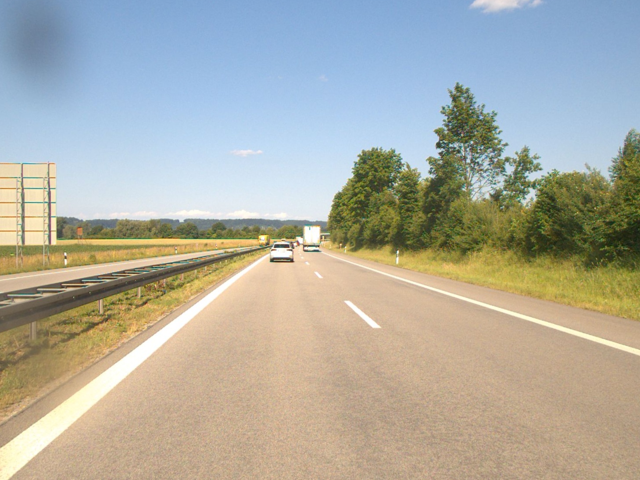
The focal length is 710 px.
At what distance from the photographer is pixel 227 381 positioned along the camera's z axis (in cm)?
788

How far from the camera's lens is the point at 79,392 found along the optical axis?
7079mm

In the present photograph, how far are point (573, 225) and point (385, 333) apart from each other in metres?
20.1

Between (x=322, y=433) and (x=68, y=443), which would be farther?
(x=322, y=433)

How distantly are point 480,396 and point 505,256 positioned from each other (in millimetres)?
31696

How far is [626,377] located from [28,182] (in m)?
50.4

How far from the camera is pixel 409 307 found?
56.4 feet

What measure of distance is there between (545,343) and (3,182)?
160 ft

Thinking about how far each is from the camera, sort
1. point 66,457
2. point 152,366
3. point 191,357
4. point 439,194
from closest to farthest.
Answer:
point 66,457, point 152,366, point 191,357, point 439,194

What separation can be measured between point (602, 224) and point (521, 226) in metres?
9.91

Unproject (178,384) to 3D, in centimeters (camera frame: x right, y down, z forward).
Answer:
(-151, 147, 751)

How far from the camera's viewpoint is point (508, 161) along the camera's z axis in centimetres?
5191

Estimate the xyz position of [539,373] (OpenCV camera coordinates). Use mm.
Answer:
(2697, 1558, 8813)

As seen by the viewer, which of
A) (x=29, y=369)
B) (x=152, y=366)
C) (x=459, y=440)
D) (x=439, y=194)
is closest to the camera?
(x=459, y=440)

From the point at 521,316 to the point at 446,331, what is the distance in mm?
4044

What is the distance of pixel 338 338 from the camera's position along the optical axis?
11514mm

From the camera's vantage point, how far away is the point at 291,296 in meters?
19.8

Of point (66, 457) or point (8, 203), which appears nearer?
point (66, 457)

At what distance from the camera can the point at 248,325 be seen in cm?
1301

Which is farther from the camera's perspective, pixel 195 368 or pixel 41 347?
pixel 41 347

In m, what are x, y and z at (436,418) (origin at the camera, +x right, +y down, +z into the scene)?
(1.04, 1.52, 6.38)

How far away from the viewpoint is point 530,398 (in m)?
7.29

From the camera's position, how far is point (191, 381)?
7.73 meters
